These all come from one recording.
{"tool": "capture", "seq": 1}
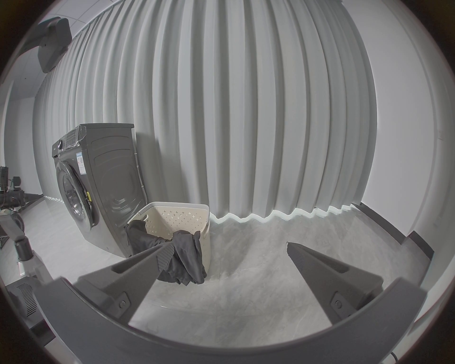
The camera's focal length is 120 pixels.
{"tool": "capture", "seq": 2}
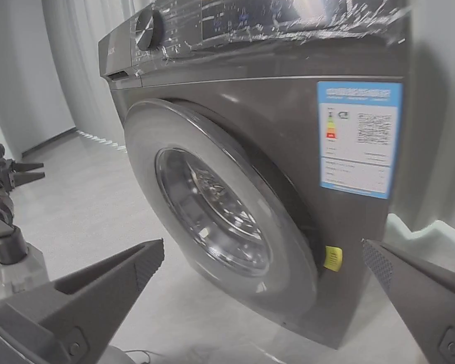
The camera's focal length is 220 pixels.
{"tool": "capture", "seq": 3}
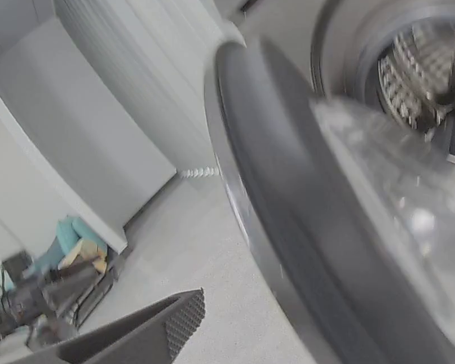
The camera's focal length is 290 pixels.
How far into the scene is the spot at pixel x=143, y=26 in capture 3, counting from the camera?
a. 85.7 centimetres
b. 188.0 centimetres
b
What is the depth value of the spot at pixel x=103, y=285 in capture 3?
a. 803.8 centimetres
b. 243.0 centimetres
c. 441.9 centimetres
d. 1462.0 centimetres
b
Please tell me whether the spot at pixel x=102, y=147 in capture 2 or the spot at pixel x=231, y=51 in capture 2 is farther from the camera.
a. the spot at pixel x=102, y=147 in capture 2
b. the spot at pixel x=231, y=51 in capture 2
a
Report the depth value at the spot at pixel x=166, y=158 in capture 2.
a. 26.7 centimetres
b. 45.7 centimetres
b
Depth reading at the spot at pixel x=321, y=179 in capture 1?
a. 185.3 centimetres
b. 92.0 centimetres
b
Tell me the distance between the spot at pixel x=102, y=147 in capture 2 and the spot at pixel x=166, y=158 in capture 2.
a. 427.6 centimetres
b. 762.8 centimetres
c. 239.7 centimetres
c
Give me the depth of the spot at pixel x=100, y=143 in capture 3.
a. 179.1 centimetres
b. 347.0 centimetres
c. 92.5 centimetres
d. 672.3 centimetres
b
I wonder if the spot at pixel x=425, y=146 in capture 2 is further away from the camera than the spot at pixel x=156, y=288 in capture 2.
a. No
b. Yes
a
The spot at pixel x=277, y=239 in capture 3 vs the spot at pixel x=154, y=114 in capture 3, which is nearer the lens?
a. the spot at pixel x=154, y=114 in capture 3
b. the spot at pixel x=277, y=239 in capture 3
b
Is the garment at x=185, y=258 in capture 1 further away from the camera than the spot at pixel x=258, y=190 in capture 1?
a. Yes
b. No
b
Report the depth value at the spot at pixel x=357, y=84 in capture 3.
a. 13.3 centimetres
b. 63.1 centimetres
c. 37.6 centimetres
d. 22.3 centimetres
c
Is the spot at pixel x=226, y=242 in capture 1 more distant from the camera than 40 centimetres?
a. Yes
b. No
a
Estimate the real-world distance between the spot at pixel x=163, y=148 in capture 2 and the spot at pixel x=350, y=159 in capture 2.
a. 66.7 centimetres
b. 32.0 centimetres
b
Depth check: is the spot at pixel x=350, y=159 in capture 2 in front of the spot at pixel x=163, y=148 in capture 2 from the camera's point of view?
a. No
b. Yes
b
